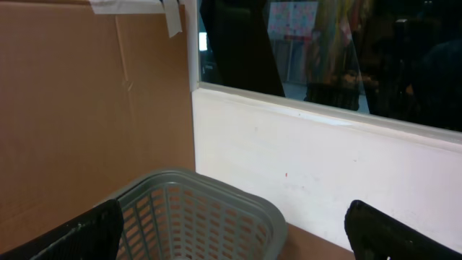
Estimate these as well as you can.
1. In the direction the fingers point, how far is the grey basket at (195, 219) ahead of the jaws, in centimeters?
~29.8 cm
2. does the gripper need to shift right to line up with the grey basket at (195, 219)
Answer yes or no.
no
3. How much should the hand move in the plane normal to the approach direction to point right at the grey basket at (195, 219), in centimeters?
left: 8.0 cm, then down: 32.2 cm
